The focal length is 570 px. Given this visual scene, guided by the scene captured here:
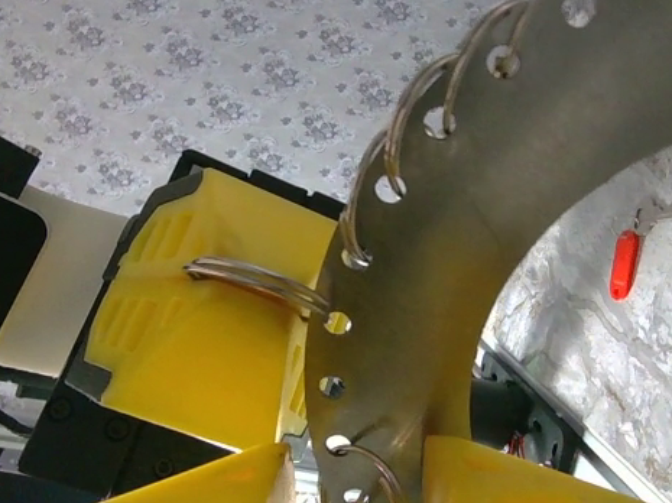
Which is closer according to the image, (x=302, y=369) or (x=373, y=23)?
(x=302, y=369)

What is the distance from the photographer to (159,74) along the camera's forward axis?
758mm

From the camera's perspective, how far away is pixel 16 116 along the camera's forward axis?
761 mm

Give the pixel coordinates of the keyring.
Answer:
(451, 96)

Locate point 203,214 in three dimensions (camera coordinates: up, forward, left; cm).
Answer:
(0.7, 10.7, 2.5)

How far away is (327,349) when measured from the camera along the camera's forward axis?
9.3 centimetres

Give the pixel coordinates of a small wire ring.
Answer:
(257,284)

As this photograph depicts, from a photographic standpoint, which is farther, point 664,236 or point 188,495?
point 664,236

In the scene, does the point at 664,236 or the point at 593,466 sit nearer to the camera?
the point at 664,236

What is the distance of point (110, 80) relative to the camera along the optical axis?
2.485ft

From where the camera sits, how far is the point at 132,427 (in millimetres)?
149

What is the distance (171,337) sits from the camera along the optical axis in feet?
0.312

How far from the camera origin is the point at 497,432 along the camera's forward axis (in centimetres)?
47.4

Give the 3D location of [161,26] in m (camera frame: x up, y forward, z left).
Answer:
(0.297, 0.750, 0.231)

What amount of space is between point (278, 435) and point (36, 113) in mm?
797

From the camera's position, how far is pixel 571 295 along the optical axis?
449 mm

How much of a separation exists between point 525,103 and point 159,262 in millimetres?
75

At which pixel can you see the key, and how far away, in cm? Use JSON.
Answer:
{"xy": [626, 263], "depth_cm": 37.3}

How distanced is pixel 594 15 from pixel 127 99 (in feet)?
2.547
